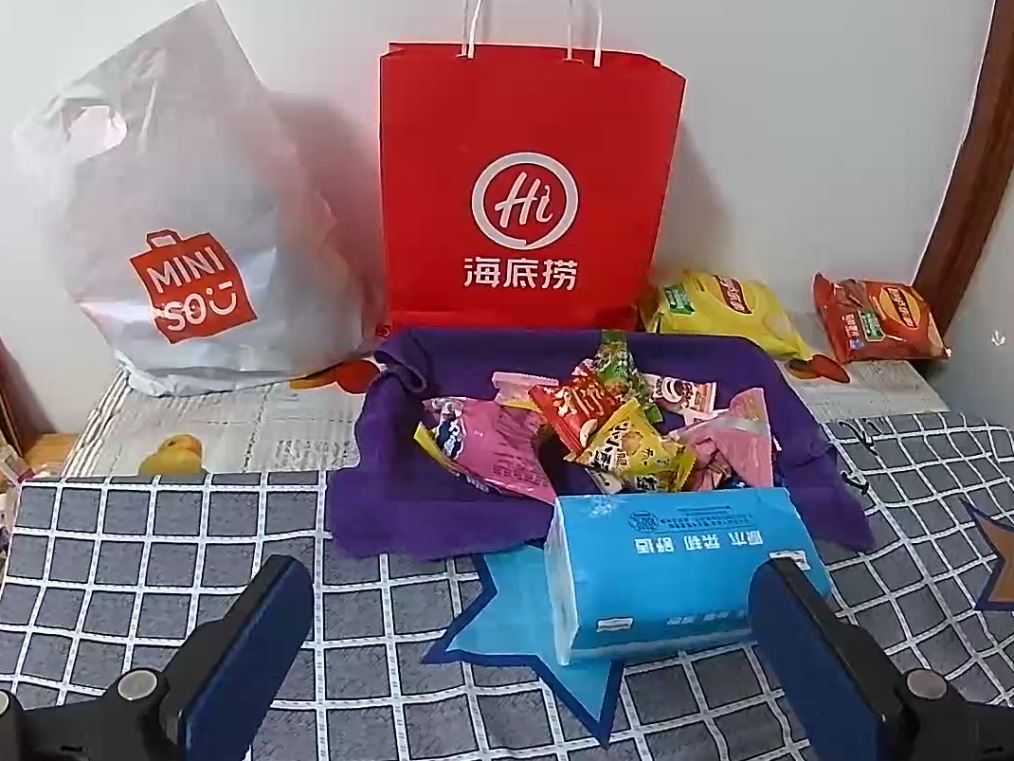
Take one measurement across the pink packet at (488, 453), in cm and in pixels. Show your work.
Physical size ≈ 5.1 cm
Endpoints: (481, 481), (502, 405)
Apparent size = √((502 - 481)² + (481 - 405)²) = 79 px
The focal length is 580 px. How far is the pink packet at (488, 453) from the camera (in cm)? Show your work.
Depth = focal length · physical size / apparent size = 580 · 5.1 / 79 = 37.4 cm
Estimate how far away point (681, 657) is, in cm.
31.6
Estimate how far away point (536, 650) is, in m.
0.315
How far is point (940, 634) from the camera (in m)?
0.318
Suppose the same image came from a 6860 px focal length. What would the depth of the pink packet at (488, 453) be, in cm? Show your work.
Depth = focal length · physical size / apparent size = 6860 · 5.1 / 79 = 442.9 cm
